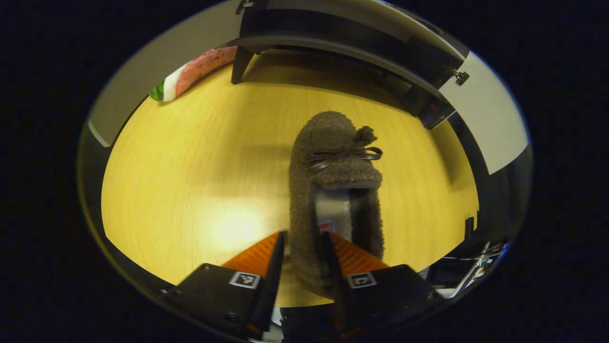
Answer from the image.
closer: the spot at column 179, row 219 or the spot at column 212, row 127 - The spot at column 179, row 219
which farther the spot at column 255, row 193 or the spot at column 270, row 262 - The spot at column 255, row 193
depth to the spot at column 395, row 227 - 149 millimetres
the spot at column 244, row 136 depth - 159 millimetres
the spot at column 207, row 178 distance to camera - 136 millimetres
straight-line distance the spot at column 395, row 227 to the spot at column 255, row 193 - 165 millimetres
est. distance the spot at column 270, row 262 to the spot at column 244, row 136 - 145 millimetres
